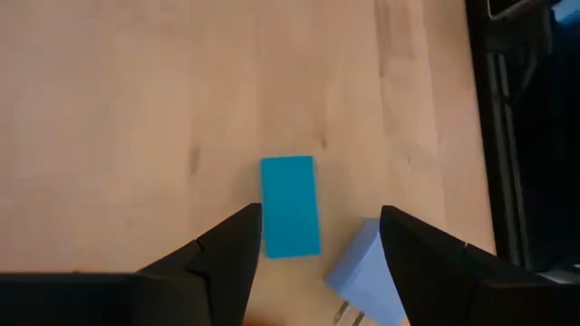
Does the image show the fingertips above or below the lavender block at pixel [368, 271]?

above

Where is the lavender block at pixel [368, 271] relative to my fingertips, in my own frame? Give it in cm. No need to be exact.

right by 4, down by 7 and forward by 5

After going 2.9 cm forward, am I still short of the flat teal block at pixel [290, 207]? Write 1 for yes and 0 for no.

1

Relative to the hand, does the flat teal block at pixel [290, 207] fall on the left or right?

left

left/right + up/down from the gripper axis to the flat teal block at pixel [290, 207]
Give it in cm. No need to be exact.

left by 1 and down by 3

